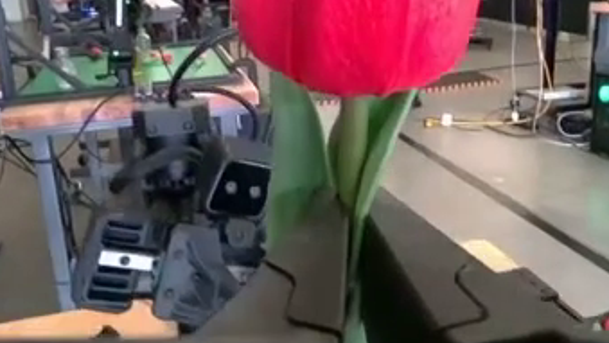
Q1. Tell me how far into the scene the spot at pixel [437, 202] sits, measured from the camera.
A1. 3060 mm.

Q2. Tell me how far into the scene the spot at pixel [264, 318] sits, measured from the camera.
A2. 62 mm.

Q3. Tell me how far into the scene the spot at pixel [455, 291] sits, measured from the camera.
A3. 68 mm.

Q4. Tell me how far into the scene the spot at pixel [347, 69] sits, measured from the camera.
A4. 86 mm.

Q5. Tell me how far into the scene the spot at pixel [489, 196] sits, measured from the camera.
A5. 3091 mm.

